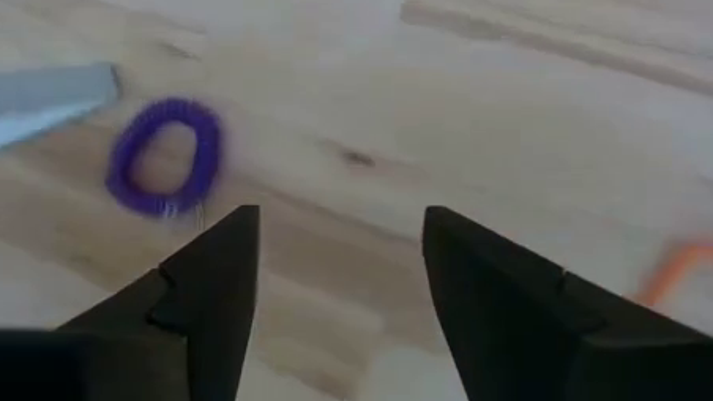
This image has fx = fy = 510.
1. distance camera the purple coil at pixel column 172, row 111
211 mm.
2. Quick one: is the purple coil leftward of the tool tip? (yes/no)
Yes.
